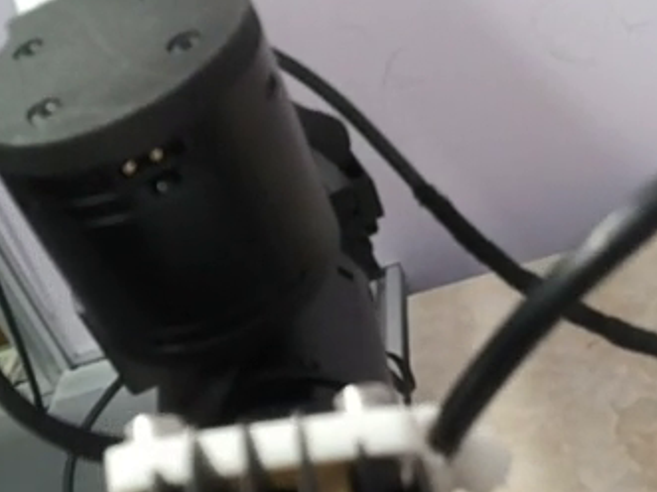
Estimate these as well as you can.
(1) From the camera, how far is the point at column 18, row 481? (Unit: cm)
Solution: 70.2 cm
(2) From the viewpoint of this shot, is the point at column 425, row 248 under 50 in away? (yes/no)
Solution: Yes
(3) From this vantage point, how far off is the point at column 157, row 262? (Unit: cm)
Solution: 17.9 cm
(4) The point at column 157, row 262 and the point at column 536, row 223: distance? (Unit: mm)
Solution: 601 mm
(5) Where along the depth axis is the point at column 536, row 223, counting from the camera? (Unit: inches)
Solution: 29.5 in
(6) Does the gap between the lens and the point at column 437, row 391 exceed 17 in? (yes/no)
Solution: Yes
